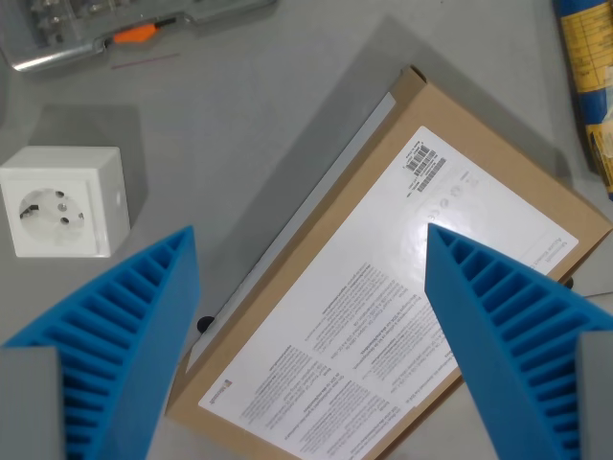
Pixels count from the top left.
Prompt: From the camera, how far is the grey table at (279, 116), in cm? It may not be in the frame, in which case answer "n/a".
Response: 38.6cm

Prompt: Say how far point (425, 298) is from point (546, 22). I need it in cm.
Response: 18.7cm

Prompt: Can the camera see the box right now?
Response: yep

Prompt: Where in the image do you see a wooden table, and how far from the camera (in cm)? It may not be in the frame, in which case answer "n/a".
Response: n/a

